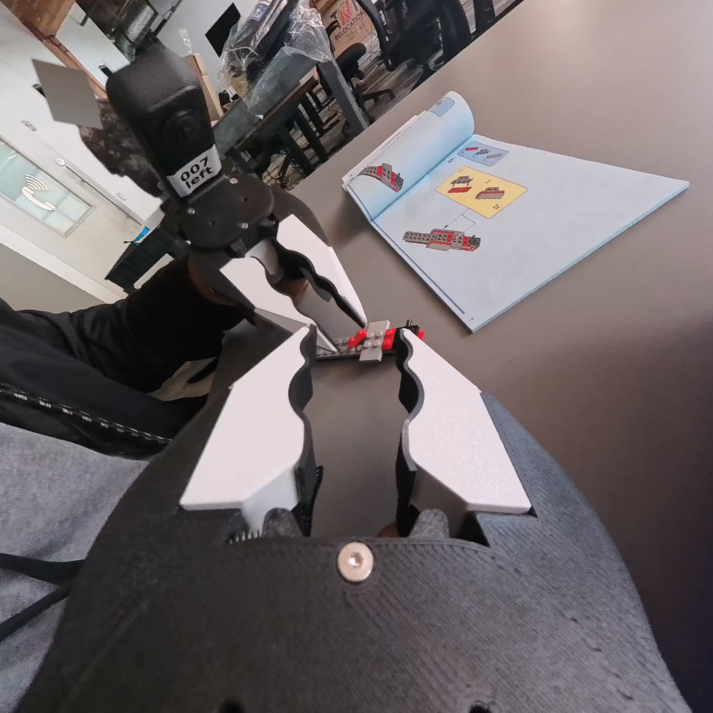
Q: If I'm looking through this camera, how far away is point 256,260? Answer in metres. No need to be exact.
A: 0.22
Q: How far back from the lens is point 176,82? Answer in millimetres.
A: 152
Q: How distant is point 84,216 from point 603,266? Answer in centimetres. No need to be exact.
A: 482
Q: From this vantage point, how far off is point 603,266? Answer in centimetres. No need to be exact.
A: 16
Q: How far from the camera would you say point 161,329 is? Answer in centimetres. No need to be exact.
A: 31
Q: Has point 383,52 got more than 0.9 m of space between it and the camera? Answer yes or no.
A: yes
